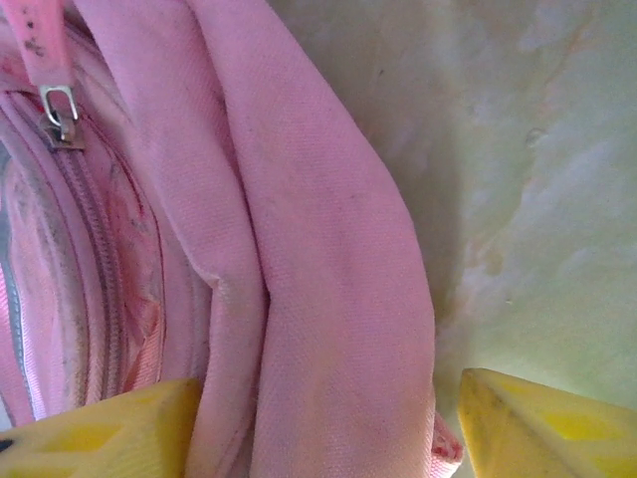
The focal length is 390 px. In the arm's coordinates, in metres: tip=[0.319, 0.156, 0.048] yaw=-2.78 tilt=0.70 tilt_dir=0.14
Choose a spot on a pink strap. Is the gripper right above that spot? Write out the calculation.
Pink strap: pixel (36, 20)
Where the gripper would land: (328, 391)
Error right in the picture: about -0.096 m
Error up in the picture: about 0.093 m
Picture right, in the arm's axes = (cos(yaw), sin(yaw)) = (cos(-2.78), sin(-2.78)) = (-0.935, -0.354)
Picture up, in the arm's axes = (-sin(yaw), cos(yaw)) = (0.354, -0.935)
Move = error right * picture right + error up * picture up = -0.096 * (-0.935, -0.354) + 0.093 * (0.354, -0.935) = (0.123, -0.053) m
Target = tip + move = (0.319, 0.156) + (0.123, -0.053) = (0.442, 0.103) m
Distance to move = sqrt(0.123^2 + (-0.053)^2) = 0.134 m
Lined up (within 0.02 m)? 0.134 >= 0.02, so no
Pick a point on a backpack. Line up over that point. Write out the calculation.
Backpack: pixel (206, 226)
Where the gripper would land: (328, 391)
Error right in the picture: about -0.022 m
Error up in the picture: about 0.040 m
Picture right, in the arm's axes = (cos(yaw), sin(yaw)) = (cos(-2.78), sin(-2.78)) = (-0.935, -0.354)
Picture up, in the arm's axes = (-sin(yaw), cos(yaw)) = (0.354, -0.935)
Move = error right * picture right + error up * picture up = -0.022 * (-0.935, -0.354) + 0.040 * (0.354, -0.935) = (0.035, -0.030) m
Target = tip + move = (0.319, 0.156) + (0.035, -0.030) = (0.354, 0.126) m
Distance to move = sqrt(0.035^2 + (-0.030)^2) = 0.046 m
Lined up before moving (within 0.02 m)? 0.046 >= 0.02, so no
